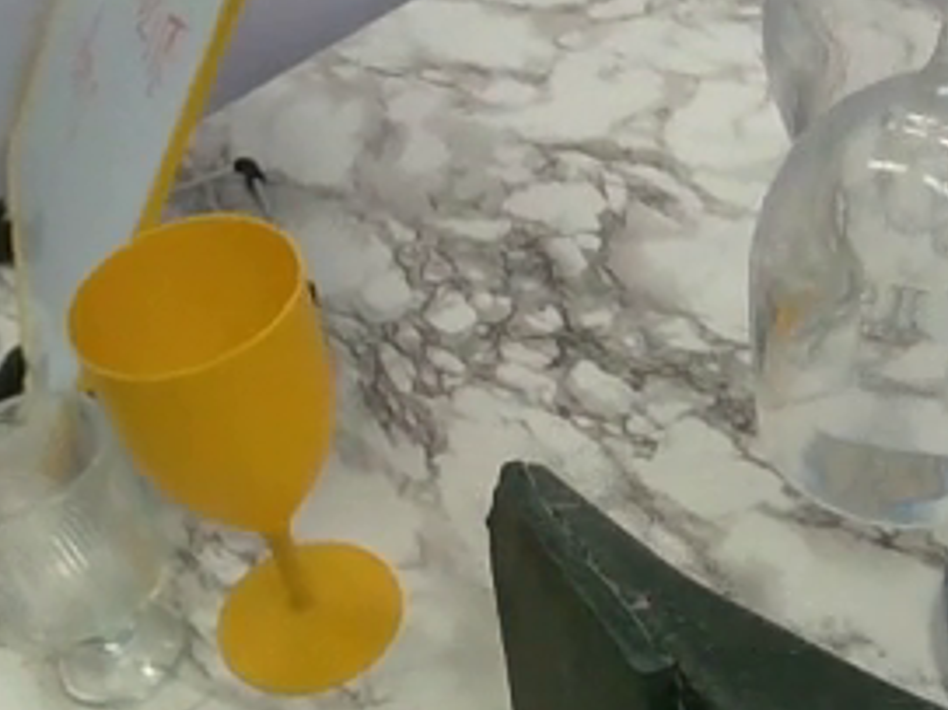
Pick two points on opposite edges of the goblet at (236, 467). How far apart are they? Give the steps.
Actual size ≈ 18.7 cm
Opposite edges: (165, 224), (303, 694)
Size in the image = sqrt((303 - 165)^2 + (694 - 224)^2) = 490 px
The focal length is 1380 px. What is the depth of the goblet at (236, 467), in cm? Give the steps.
Distance from the camera = focal length * actual size / size in the image = 1380 * 18.7 / 490 = 52.7 cm
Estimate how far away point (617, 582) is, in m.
0.105
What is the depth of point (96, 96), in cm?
67.4
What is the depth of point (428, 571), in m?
0.547
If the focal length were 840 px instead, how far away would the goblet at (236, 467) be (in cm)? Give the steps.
Distance from the camera = focal length * actual size / size in the image = 840 * 18.7 / 490 = 32.1 cm
